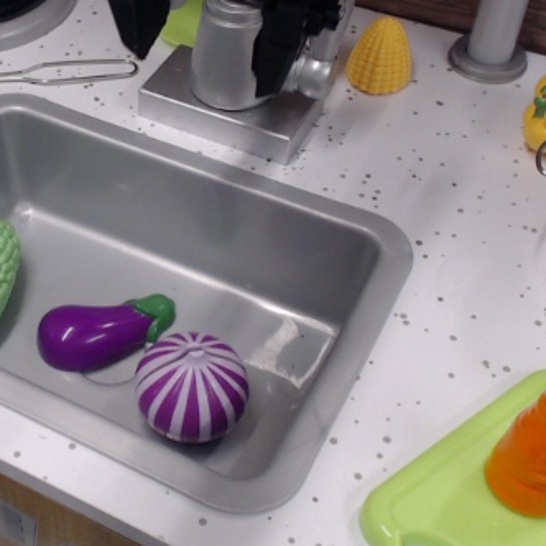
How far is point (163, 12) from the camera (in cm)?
41.5
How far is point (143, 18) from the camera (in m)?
0.40
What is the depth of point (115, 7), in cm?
39.1
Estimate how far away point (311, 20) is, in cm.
36.1
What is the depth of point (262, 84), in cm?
38.8
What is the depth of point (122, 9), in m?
0.39
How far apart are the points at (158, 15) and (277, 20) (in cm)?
7.0
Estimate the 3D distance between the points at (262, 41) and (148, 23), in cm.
5.7
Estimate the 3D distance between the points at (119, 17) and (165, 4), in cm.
2.8
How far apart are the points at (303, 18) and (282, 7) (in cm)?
0.9
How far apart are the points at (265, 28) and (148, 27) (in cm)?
6.1
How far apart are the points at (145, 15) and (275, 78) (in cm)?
5.9
